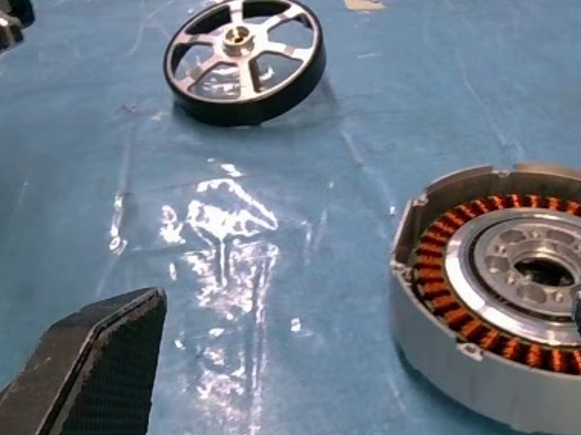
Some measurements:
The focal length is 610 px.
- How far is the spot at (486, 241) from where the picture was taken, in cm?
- The depth is 18.3 centimeters.
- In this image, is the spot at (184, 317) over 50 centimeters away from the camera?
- No.
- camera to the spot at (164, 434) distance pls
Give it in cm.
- Close to 17.2 centimeters.
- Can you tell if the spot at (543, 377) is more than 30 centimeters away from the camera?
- No.
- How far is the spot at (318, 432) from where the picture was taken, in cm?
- It's 16.8 centimeters away.
